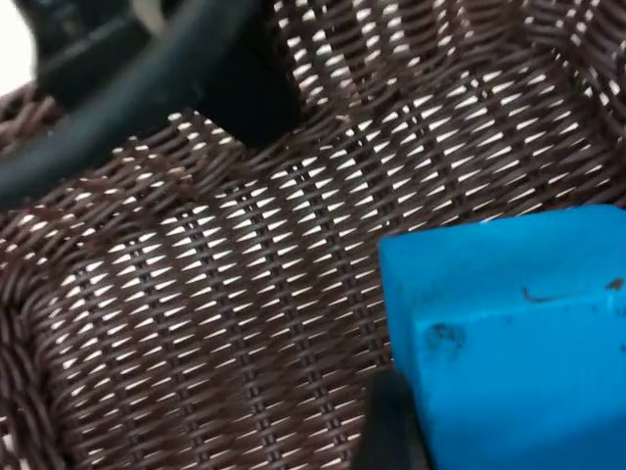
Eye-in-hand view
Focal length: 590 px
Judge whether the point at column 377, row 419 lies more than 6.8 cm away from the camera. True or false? True.
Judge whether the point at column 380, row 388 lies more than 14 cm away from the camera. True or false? False.
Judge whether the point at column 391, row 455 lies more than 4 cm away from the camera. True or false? True.
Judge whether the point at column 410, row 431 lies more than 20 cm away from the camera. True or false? False.
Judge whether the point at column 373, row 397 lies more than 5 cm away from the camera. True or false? True.
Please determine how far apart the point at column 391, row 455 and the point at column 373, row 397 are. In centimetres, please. Roughly 2.0 cm.
